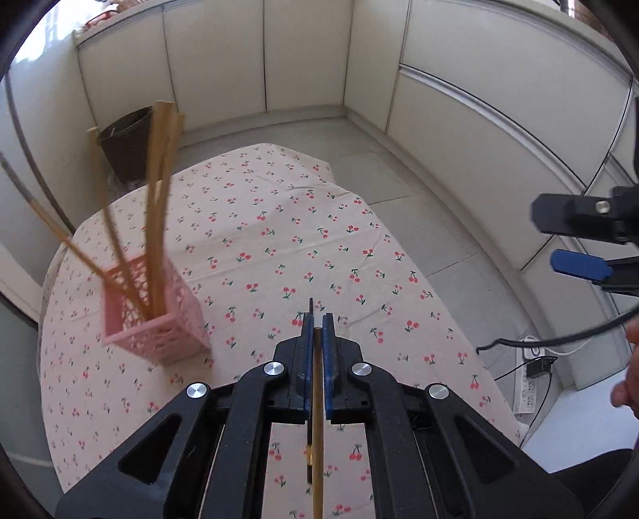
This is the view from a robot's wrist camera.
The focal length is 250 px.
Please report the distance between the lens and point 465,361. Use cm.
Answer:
22.9 cm
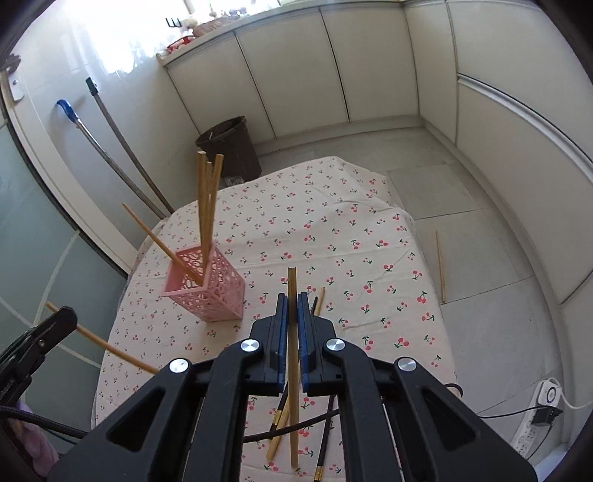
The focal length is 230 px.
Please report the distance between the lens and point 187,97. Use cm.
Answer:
91.8 cm
